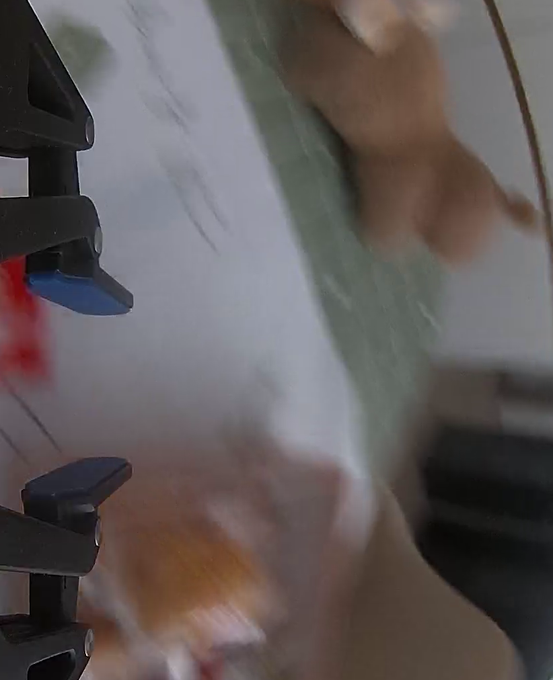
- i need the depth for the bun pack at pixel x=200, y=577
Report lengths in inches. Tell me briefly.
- 8.4 in or so.
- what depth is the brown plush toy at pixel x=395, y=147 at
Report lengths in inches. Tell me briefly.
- Roughly 13.7 in.
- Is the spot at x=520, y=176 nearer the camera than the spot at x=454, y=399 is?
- Yep.
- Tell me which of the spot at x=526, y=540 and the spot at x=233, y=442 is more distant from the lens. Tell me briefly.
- The spot at x=526, y=540 is further away.
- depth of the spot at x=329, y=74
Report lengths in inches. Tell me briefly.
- 12.4 in or so.
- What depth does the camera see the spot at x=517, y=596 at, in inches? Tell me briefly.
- Depth: 70.4 in.
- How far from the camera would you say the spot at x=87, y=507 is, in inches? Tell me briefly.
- It's roughly 3.7 in from the lens.
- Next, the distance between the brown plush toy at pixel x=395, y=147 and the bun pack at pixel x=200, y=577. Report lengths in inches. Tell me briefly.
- I'd say 12.3 in.
